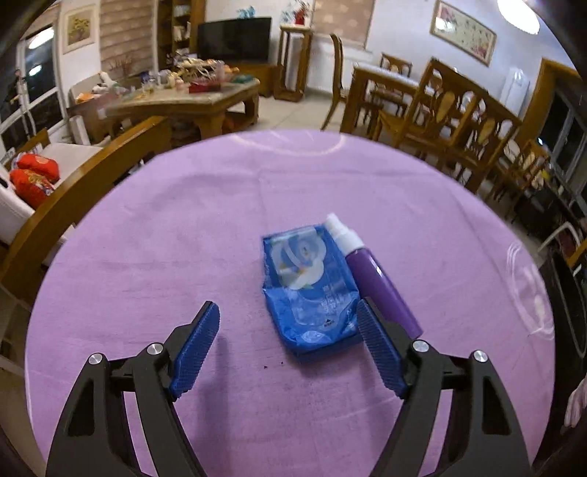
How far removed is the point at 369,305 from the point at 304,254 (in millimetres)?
53

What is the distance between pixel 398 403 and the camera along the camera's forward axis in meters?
0.097

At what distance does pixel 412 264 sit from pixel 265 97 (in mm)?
3287

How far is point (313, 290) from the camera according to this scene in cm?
12.5

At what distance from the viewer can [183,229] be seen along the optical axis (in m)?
0.156

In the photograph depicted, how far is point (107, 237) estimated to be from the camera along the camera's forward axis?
0.142 meters

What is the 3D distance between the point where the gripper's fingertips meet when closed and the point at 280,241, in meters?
0.039

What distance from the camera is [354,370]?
110 millimetres

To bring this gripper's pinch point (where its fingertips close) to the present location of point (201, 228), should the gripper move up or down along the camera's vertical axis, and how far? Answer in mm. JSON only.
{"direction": "up", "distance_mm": 49}

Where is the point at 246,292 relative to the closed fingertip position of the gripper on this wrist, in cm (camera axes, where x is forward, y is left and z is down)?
(0.2, 2.5, -0.7)

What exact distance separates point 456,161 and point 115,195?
1.840 metres

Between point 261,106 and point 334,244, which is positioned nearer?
point 334,244

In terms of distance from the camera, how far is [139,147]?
0.629 metres

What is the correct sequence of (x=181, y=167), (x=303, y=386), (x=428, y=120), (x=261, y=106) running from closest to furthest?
(x=303, y=386)
(x=181, y=167)
(x=428, y=120)
(x=261, y=106)

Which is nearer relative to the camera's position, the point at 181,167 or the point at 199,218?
the point at 199,218

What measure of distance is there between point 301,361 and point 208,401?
0.180ft

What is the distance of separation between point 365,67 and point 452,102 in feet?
2.437

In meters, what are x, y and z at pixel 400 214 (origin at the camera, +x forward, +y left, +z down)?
(0.191, -0.105, -0.031)

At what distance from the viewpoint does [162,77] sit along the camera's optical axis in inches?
59.13

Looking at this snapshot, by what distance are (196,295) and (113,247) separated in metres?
0.085

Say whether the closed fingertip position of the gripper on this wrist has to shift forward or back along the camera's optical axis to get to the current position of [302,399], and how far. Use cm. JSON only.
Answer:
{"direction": "back", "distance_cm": 3.2}

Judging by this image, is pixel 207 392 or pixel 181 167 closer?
pixel 207 392

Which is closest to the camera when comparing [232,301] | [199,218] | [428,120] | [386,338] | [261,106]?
[386,338]

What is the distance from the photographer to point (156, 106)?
1.275 metres

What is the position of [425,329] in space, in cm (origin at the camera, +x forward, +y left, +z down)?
(12.7, -9.4, 5.6)

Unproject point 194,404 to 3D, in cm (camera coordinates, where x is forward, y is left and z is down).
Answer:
(9.0, 4.8, 8.1)

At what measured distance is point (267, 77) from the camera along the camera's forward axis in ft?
7.906
